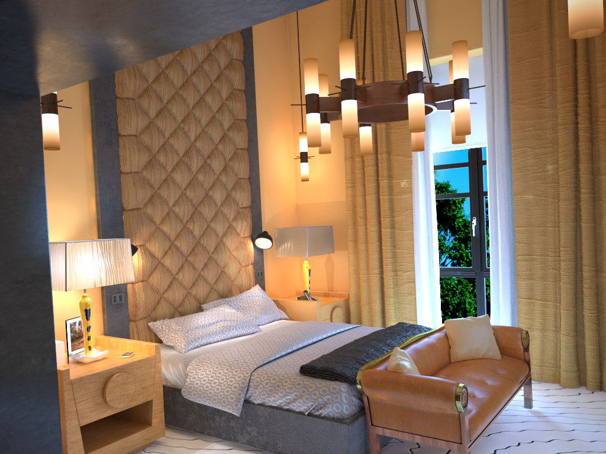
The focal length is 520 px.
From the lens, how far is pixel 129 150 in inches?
162

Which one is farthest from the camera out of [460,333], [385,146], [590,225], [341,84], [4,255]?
[385,146]

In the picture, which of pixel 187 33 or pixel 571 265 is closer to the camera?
pixel 187 33

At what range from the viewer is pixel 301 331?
13.7ft

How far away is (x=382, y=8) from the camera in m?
5.18

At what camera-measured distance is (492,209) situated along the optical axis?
4.74m

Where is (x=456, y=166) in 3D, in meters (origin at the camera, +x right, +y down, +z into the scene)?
(1.54, -0.71, 5.25)

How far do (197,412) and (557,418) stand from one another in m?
2.53

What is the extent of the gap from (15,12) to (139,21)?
332mm

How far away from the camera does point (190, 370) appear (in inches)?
144

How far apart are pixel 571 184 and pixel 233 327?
9.81ft

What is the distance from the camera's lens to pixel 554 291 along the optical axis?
4433 mm

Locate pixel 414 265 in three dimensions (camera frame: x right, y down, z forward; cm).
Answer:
(110, 27, 515)

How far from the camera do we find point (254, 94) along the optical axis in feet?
17.9

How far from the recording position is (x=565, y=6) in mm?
4209

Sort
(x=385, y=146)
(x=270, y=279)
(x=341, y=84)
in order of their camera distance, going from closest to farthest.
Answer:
1. (x=341, y=84)
2. (x=385, y=146)
3. (x=270, y=279)

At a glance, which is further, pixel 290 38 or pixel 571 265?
pixel 290 38

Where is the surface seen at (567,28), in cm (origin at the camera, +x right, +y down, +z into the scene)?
(212, -169, 421)

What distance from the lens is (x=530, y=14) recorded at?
4419mm

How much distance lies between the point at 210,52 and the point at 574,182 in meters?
3.40

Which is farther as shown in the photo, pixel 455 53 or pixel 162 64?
pixel 162 64

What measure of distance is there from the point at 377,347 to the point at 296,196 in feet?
9.36

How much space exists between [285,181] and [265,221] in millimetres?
595
